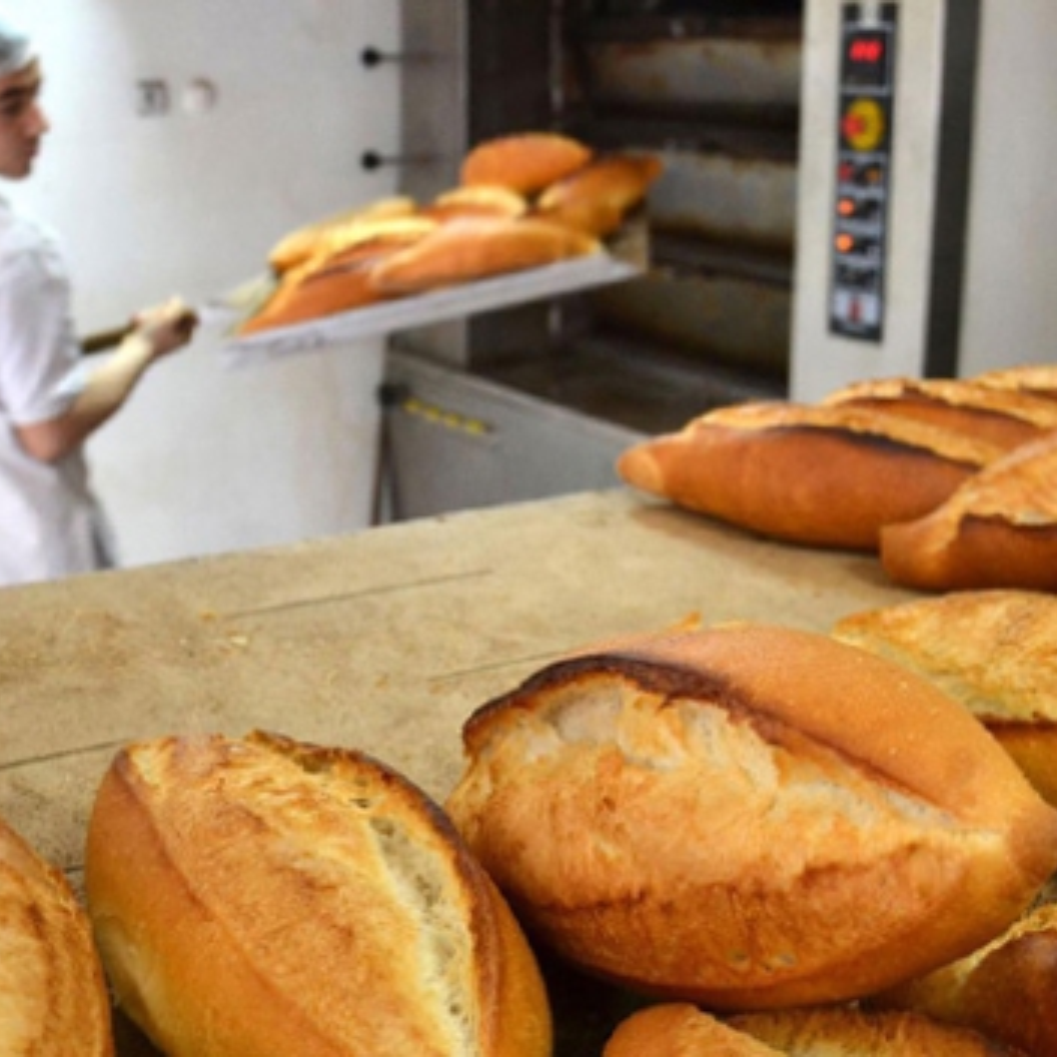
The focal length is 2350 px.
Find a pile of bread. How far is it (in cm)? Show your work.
Position in the image: (457, 229)
Endpoints: (238, 328), (662, 163)
Apparent span = √((662 - 238)² + (328 - 163)²) = 455 px
Real span ≈ 64.1 cm
Distance = focal length · real span / apparent span = 2350 · 64.1 / 455 = 331.1 cm
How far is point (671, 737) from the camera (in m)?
1.652
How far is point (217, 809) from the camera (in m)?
1.648
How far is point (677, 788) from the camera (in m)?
1.636
